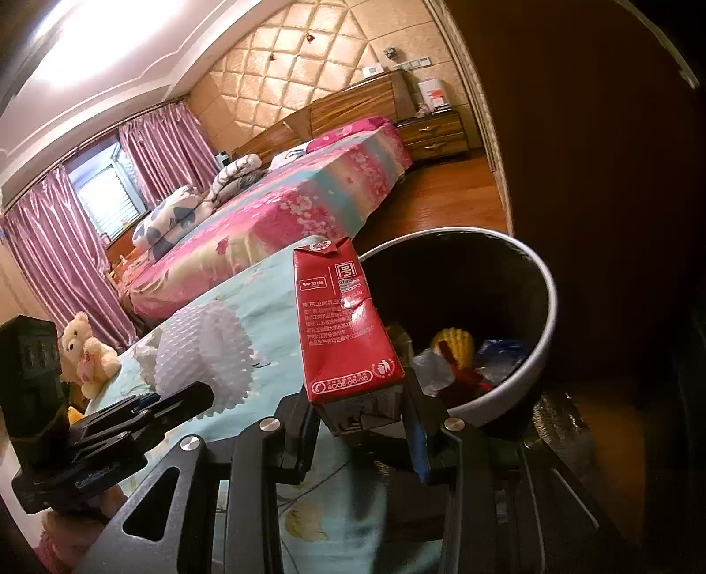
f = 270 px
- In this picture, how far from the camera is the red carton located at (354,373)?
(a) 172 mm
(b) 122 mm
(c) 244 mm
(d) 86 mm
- (d) 86 mm
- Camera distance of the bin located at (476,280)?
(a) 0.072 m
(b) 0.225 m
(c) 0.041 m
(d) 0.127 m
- (b) 0.225 m
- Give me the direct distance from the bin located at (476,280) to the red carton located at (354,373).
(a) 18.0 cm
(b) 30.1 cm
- (a) 18.0 cm
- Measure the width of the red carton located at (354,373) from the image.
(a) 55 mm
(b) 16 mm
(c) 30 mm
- (c) 30 mm
